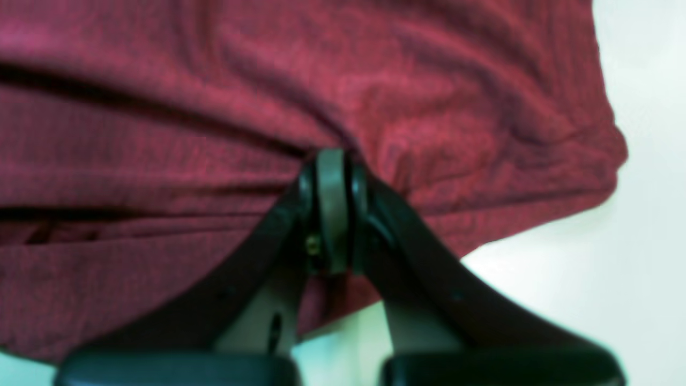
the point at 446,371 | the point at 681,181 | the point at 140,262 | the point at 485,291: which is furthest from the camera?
the point at 681,181

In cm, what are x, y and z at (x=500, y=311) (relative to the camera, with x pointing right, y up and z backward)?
(2.9, -2.2, -5.3)

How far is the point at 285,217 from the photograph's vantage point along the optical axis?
85mm

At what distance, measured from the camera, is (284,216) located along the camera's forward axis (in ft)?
0.280

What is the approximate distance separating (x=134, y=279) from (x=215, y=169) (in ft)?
0.195

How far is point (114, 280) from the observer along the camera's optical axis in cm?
12.7

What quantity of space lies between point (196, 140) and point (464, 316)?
13.1 centimetres

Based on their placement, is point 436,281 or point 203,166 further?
point 203,166

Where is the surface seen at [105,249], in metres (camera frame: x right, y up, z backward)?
(-0.104, -0.024, -0.127)

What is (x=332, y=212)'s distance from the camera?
9.3 cm

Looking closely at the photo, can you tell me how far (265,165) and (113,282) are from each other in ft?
0.273

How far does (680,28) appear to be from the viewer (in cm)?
18.5

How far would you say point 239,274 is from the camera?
2.51 inches

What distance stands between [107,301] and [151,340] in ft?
0.361

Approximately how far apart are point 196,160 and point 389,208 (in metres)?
0.098

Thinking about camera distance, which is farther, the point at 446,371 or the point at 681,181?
the point at 681,181

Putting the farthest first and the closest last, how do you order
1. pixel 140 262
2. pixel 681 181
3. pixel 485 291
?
pixel 681 181, pixel 140 262, pixel 485 291

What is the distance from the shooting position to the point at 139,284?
129 millimetres

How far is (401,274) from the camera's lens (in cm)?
7.3

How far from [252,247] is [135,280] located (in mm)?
93

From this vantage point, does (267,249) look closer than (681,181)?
Yes

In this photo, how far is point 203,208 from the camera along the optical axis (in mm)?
137

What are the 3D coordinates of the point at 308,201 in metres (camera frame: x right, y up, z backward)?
(-0.011, -0.002, -0.092)
